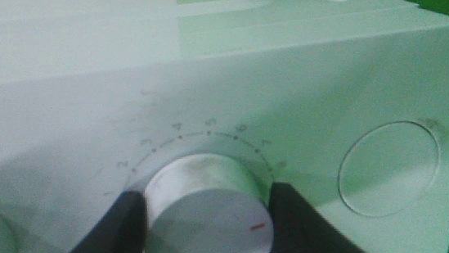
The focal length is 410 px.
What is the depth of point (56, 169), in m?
0.114
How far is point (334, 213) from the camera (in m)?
0.132
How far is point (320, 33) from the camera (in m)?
0.115
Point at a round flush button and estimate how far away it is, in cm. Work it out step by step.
Pixel: (388, 167)
Edges: (348, 208), (427, 129)
Size in pixels = √((427 − 348)² + (208 − 129)²) = 112 px
Physical size ≈ 3.4 cm
Distance = focal length × physical size ÷ size in pixels = 410 × 3.4 ÷ 112 = 12.4 cm
